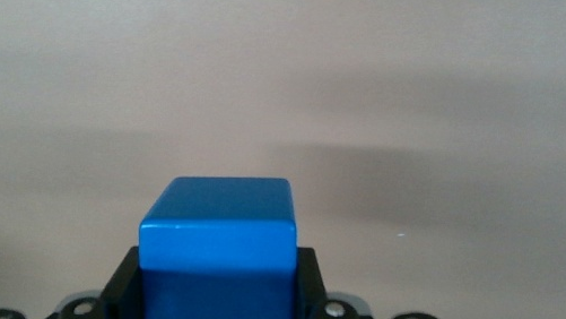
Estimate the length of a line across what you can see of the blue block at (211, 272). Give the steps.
Actual size ≈ 4.7 cm
Edge pixels: (141, 272), (295, 272)
Apparent size = 295 - 141 = 154 px
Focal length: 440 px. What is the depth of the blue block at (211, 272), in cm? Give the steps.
Distance = focal length · actual size / apparent size = 440 · 4.7 / 154 = 13.4 cm
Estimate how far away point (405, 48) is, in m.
0.307
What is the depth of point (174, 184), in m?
0.167
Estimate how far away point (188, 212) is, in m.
0.139
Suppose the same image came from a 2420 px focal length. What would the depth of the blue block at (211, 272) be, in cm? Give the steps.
Distance = focal length · actual size / apparent size = 2420 · 4.7 / 154 = 73.9 cm
